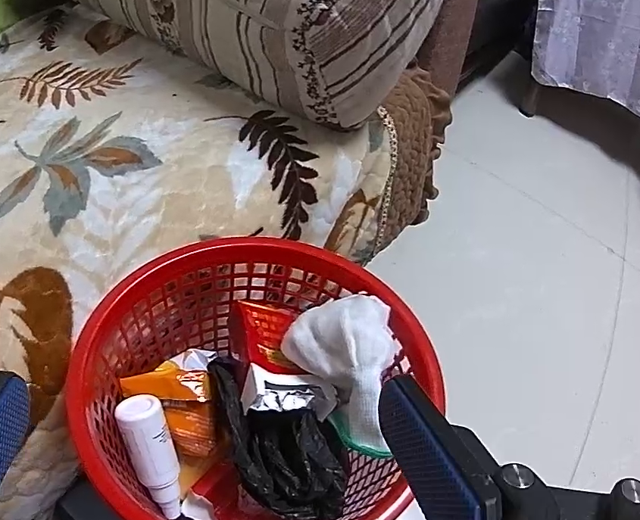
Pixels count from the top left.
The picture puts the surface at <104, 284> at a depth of 0.283 m.
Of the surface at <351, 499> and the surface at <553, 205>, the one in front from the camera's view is the surface at <351, 499>.
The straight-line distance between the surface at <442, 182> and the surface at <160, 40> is 0.857 m.
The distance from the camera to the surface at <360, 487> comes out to 0.277 m.
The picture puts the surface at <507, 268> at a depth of 1.022 m.
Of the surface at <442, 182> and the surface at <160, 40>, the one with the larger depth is the surface at <442, 182>.
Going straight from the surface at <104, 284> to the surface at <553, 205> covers 1.267 m.
